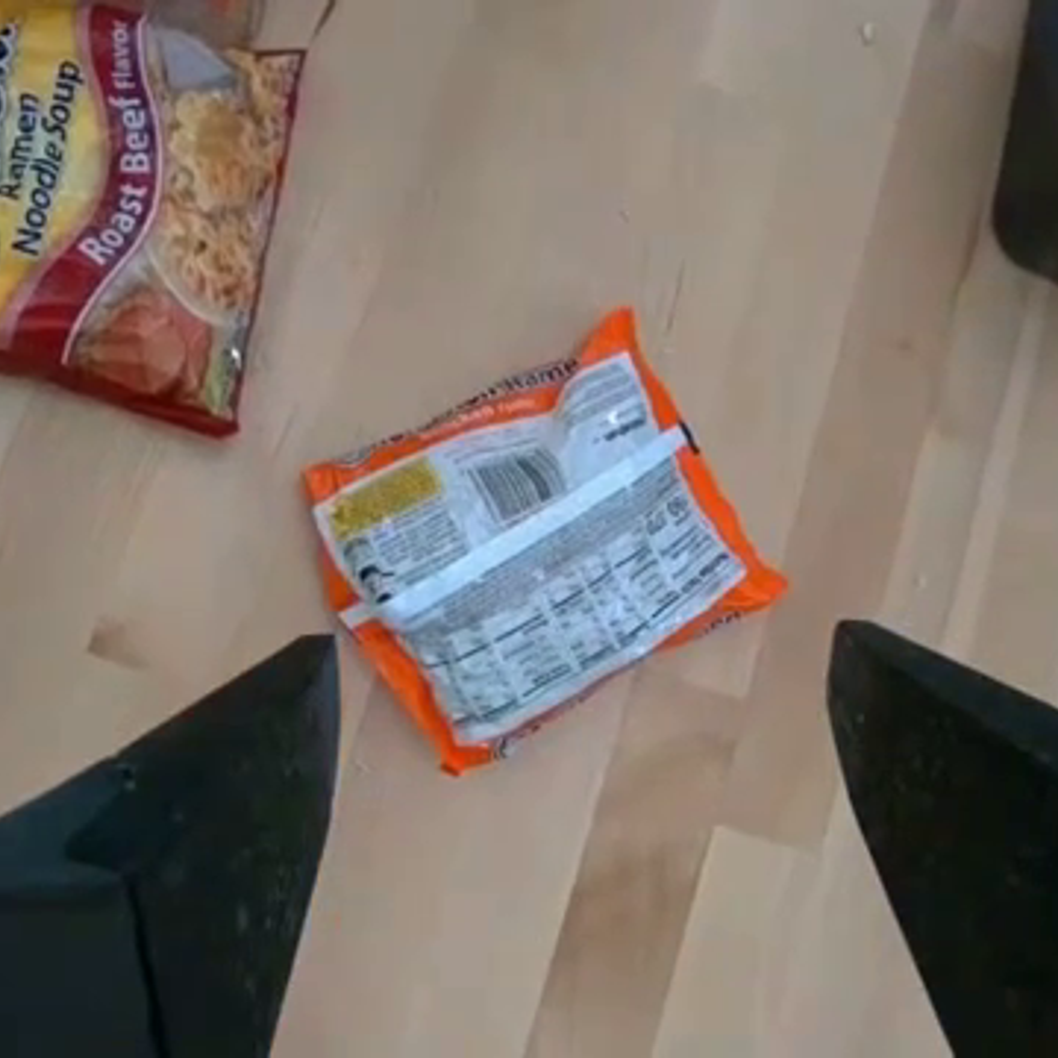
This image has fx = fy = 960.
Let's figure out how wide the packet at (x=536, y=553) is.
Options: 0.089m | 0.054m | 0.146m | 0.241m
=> 0.146m
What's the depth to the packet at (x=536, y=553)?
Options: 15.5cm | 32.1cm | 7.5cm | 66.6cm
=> 32.1cm
